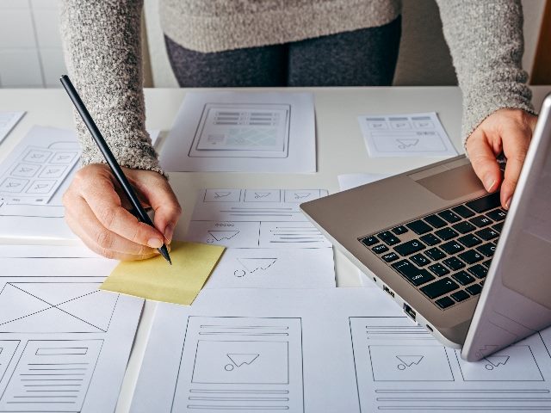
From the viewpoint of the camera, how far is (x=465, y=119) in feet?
2.58

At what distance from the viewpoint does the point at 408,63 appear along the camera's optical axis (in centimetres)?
174

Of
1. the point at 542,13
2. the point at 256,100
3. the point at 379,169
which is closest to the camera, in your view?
the point at 379,169

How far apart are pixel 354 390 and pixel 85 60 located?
1.66 ft

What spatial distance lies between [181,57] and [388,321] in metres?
0.72

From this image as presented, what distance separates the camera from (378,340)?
51 centimetres

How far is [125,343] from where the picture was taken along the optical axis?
503 millimetres

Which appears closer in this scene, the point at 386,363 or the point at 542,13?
the point at 386,363

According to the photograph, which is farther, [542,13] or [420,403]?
[542,13]

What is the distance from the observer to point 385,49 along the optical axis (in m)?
1.08

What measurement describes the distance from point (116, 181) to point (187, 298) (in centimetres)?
18

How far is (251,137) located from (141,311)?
1.28 ft

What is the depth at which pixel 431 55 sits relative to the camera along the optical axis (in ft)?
5.66

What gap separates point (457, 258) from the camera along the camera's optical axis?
1.77 feet

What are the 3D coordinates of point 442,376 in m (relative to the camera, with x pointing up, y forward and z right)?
(-0.13, 0.47, 0.13)

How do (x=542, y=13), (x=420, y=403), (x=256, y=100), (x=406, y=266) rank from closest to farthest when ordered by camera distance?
1. (x=420, y=403)
2. (x=406, y=266)
3. (x=256, y=100)
4. (x=542, y=13)

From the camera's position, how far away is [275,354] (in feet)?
1.61

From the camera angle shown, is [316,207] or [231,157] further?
[231,157]

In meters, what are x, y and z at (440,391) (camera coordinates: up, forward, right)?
(-0.14, 0.46, 0.13)

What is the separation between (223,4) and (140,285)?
1.91 feet

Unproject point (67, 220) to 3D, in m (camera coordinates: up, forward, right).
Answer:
(-0.01, 0.63, -0.22)

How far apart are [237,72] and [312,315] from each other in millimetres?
626

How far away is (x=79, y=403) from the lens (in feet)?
1.48
